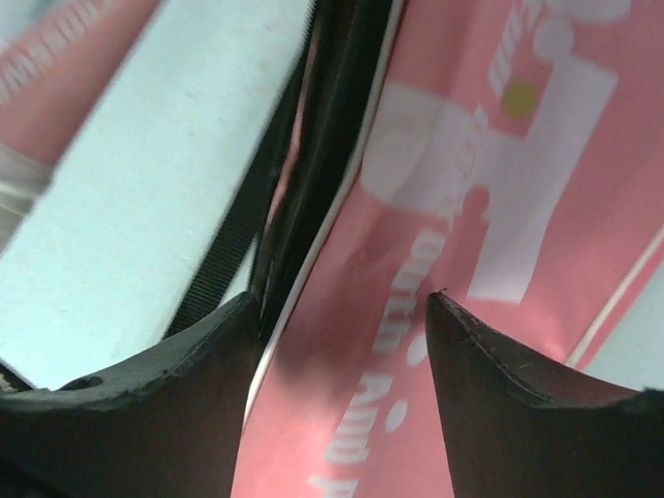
Would the part of the bag at (x=565, y=113) be in the half of this photo touching the neighbouring image if the neighbour went on the left?
A. no B. yes
A
To set a cup down right next to the bag at (x=565, y=113), which side of the image should it go on, right or left?
A. right B. left
A
